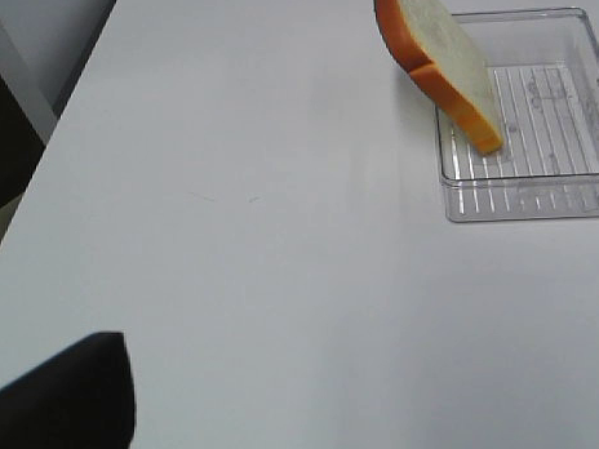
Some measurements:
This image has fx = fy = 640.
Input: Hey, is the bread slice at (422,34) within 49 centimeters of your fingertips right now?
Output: yes
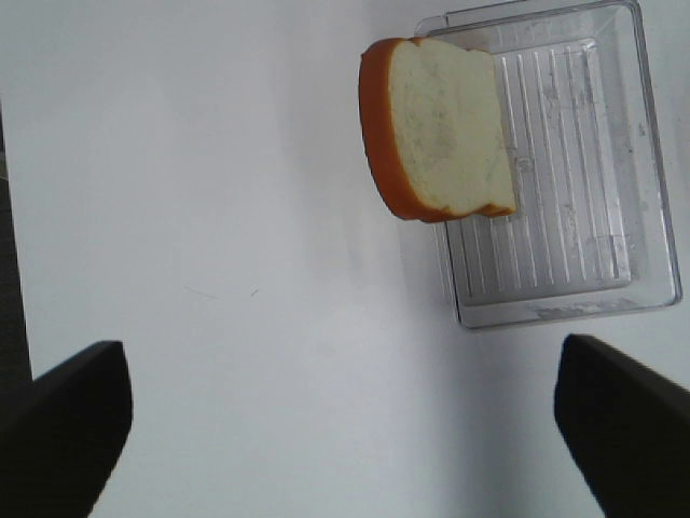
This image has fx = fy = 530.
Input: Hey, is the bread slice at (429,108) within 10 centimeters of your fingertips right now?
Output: no
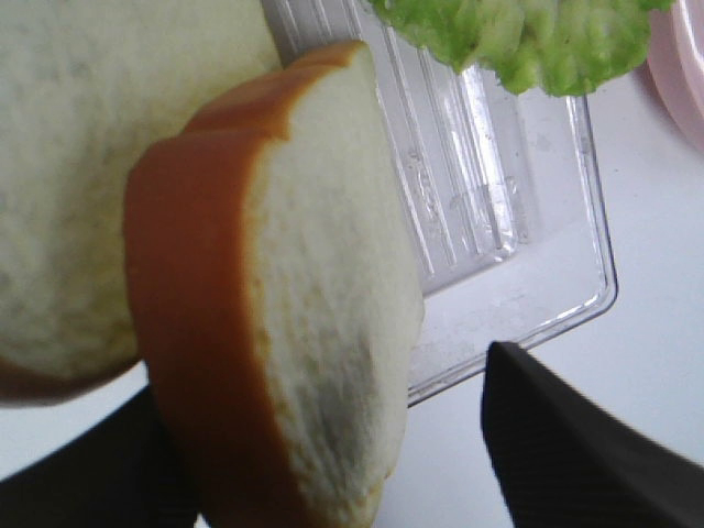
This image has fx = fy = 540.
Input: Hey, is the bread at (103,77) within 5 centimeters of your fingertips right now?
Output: no
